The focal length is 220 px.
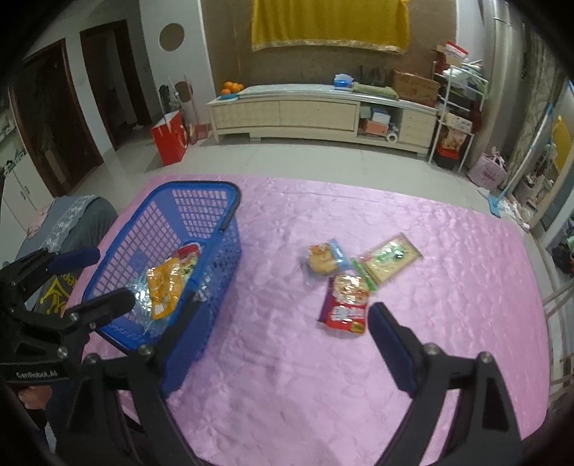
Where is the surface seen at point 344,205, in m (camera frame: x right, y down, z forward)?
(0.121, -0.081, 0.455)

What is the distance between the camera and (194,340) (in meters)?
0.088

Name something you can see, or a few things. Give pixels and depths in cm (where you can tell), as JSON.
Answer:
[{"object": "red packet", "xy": [346, 305], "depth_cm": 30.3}, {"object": "red paper bag", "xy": [168, 138], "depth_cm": 136.0}, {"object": "yellow cloth", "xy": [328, 23]}, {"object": "round pastry", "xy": [323, 259], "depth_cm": 34.5}, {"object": "green-printed cracker pack", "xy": [390, 259], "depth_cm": 34.7}, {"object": "pink tablecloth", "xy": [358, 394], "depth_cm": 23.2}]

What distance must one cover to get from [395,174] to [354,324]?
1281mm

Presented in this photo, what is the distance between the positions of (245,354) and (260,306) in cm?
7.9

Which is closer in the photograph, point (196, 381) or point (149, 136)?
point (196, 381)

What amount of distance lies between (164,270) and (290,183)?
34.5 centimetres

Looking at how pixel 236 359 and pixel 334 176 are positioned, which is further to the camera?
pixel 334 176

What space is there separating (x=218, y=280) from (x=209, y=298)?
31 mm

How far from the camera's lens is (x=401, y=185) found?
47.15 inches

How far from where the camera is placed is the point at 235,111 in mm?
1421

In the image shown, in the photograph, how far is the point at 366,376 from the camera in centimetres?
24.7

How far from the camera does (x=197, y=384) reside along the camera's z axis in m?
0.247

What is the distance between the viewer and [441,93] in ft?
3.222

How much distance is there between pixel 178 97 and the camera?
1561 millimetres

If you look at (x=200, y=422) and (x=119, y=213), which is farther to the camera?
(x=119, y=213)

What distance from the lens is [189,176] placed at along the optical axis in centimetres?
58.2

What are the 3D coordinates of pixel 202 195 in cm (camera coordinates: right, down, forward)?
(-14.0, -7.8, 33.5)
